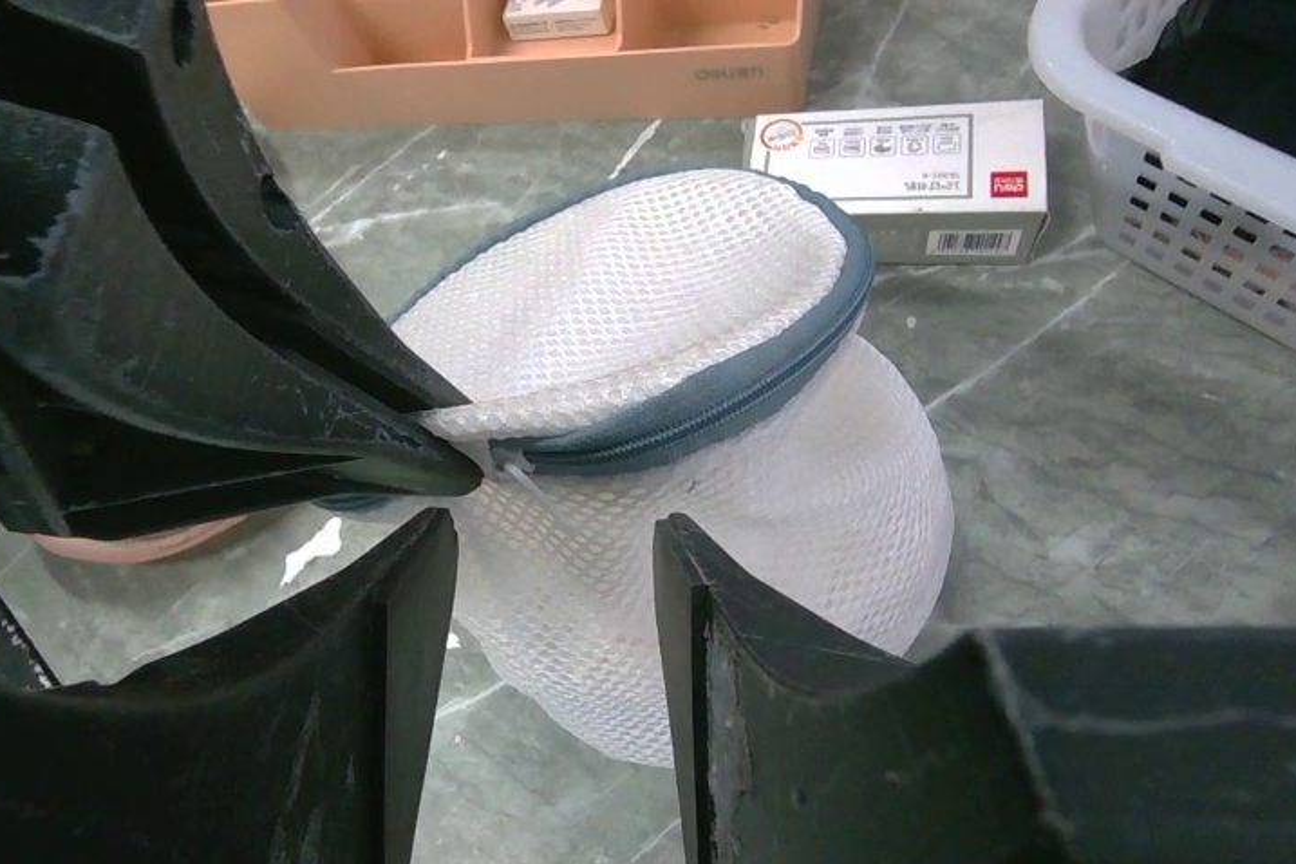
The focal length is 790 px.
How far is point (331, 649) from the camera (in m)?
0.082
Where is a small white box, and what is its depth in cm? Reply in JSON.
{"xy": [933, 170], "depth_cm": 30.1}
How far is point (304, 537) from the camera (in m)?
0.356
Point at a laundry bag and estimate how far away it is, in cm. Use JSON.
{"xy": [689, 306], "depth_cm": 20.0}
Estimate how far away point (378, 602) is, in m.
0.099
